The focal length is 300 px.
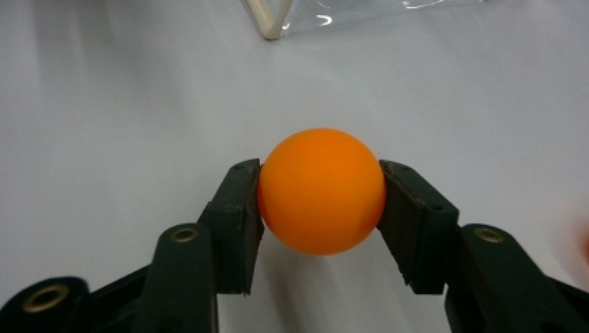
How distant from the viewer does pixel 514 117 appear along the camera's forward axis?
0.185 m

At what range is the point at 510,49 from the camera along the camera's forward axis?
21.4 cm

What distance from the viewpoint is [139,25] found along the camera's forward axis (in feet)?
0.595

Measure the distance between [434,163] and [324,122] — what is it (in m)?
0.063

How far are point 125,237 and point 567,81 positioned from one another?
0.932ft

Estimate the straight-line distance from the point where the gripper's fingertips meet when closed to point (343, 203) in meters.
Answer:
0.038

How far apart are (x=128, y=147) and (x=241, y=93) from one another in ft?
0.208

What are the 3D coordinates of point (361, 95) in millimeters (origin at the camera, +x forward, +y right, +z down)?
(178, 40, -42)

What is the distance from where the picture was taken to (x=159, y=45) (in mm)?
176

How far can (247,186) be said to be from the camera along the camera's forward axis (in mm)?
81

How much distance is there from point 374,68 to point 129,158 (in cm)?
14.8

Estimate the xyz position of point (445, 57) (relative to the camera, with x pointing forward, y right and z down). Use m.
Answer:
(0.202, 0.102, -0.073)

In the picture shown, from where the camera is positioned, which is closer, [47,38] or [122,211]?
[122,211]

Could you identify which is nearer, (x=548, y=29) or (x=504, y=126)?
(x=504, y=126)

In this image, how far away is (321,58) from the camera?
7.36 inches

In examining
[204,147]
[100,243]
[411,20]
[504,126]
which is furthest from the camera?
[411,20]

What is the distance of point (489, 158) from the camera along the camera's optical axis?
0.168 metres

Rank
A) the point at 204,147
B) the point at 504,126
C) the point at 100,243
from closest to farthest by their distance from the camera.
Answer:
the point at 100,243, the point at 204,147, the point at 504,126

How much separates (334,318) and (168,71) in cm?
15.1

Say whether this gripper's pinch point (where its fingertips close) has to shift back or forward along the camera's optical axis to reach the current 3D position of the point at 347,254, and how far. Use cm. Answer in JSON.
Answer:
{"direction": "forward", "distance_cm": 2.2}

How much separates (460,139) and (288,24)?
0.128 meters

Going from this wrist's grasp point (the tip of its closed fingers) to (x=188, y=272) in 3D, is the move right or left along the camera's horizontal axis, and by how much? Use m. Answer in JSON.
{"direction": "left", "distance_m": 0.028}

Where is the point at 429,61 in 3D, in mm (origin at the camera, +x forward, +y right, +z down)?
(198, 90, -69)

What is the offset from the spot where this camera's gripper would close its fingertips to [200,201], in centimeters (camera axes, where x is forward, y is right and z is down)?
(2.5, -5.1, 1.0)

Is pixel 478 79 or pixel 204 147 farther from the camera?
pixel 478 79

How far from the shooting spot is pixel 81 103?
152 millimetres

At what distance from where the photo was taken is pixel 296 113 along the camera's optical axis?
0.545ft
